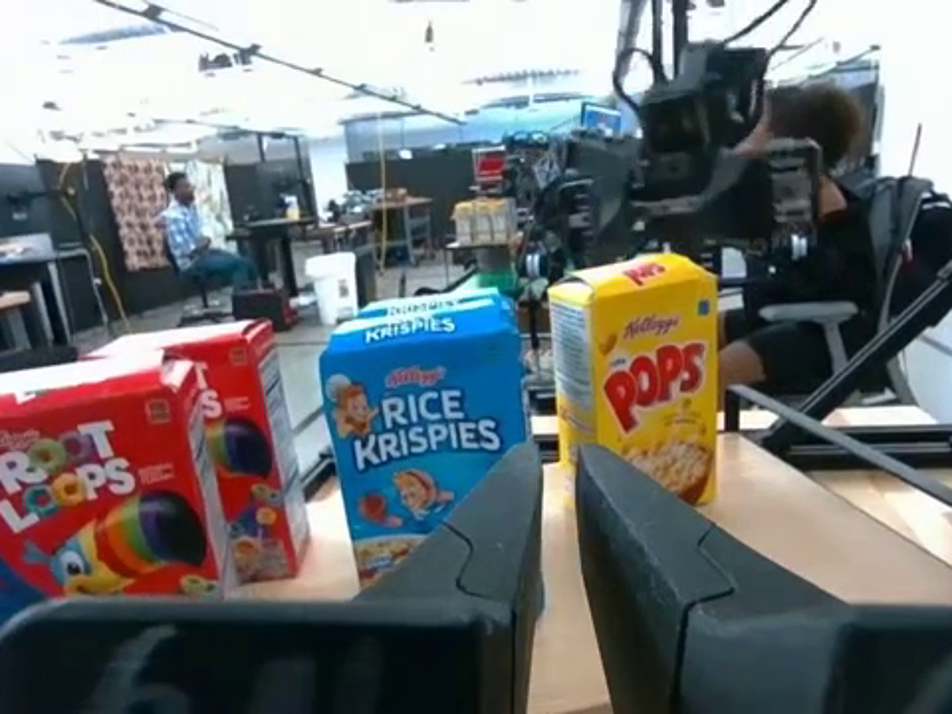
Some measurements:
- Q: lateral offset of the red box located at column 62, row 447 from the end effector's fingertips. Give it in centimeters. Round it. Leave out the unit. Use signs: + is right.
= -15
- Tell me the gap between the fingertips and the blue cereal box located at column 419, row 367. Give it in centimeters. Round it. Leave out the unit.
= 13
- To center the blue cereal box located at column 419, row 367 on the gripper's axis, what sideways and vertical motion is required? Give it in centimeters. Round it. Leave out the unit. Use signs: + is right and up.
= [-4, -3]
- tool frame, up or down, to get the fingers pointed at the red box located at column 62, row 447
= down
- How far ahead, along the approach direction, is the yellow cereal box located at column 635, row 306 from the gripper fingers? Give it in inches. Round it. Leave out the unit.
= 7
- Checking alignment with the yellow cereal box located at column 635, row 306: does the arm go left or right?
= right
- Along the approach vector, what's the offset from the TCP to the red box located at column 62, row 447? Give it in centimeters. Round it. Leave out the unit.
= 8
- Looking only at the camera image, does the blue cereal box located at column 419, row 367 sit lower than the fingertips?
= no
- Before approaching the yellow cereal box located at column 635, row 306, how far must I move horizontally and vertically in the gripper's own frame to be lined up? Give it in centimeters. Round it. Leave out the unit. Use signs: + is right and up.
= [5, -2]
